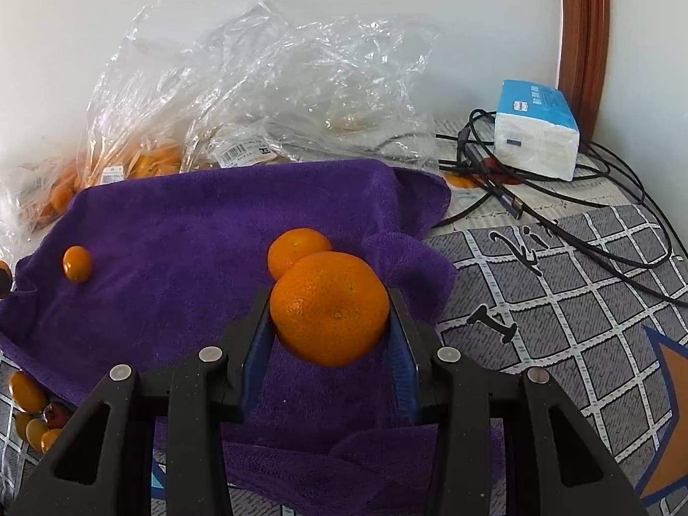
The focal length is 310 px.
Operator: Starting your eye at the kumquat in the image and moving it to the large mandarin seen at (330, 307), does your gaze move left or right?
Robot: Right
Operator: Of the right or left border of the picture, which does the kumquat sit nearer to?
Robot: Left
